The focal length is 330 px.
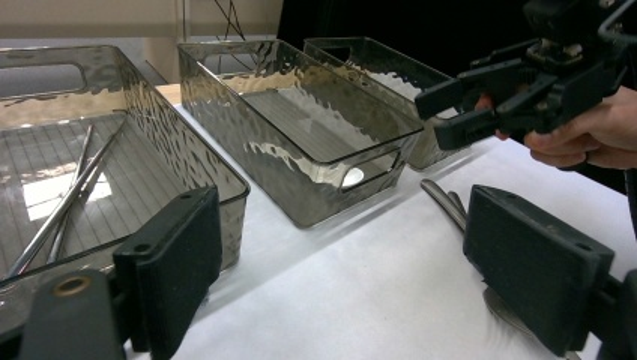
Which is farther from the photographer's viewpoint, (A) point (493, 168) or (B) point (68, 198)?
(A) point (493, 168)

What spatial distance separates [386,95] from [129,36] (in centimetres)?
137.8

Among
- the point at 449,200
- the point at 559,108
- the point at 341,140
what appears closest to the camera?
the point at 559,108

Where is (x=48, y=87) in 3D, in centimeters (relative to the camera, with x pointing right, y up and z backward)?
(-28.3, 9.7, -33.9)

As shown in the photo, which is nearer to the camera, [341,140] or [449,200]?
[449,200]

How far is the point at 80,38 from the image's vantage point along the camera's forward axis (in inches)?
48.05

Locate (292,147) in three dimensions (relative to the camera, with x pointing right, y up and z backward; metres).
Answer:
(-0.022, 0.027, -0.267)

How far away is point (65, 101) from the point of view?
13.41 inches

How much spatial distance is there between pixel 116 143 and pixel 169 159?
0.067 metres

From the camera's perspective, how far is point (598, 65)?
0.214 meters

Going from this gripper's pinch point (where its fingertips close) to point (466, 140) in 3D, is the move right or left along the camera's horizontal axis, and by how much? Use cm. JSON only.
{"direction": "right", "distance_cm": 10.1}

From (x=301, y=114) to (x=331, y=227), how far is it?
0.211 m

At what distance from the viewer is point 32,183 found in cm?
27.2

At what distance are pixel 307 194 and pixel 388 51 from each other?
401 millimetres

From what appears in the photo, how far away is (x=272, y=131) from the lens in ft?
0.920

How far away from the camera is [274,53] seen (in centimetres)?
47.1

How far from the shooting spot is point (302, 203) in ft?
0.921

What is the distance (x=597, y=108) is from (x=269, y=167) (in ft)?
0.862

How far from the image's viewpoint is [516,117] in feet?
0.736

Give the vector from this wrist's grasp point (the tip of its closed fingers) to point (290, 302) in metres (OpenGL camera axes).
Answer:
(-0.030, -0.082, -0.126)

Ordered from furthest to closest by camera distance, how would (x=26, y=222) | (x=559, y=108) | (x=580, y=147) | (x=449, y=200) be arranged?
(x=449, y=200) → (x=580, y=147) → (x=26, y=222) → (x=559, y=108)

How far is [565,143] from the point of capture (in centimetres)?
27.4

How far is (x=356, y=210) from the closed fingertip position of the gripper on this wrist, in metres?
0.223

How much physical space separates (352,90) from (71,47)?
0.958ft

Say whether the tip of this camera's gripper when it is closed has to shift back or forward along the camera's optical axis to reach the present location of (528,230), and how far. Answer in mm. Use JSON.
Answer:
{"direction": "back", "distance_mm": 37}

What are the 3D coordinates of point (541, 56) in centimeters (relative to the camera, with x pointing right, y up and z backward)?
(16.9, 9.5, -24.6)
